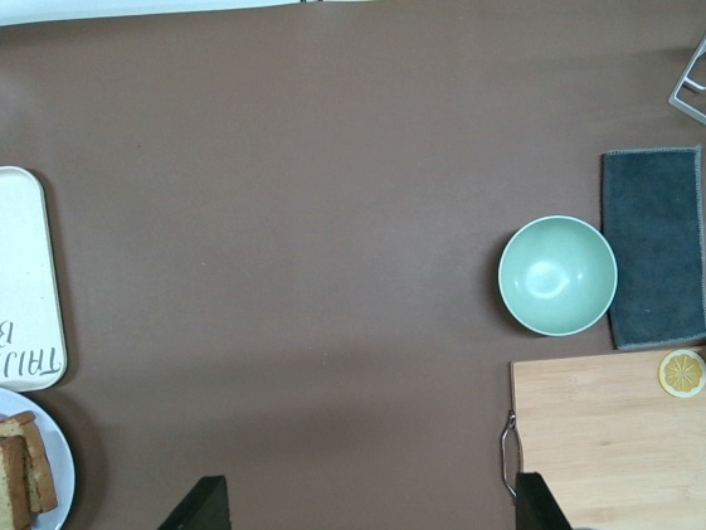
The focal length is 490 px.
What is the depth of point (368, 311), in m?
0.586
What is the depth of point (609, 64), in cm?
58.7
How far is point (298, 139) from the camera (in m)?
0.581
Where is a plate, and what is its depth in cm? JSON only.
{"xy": [48, 523], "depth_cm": 54.9}
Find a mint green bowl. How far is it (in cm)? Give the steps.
Location: (558, 271)
Opposite edges: (558, 215), (558, 335)
Size in the image = 335 − 215 = 120 px
True size ≈ 13.5 cm
Distance from the camera = focal length × true size ÷ size in the image = 490 × 13.5 ÷ 120 = 55.1 cm
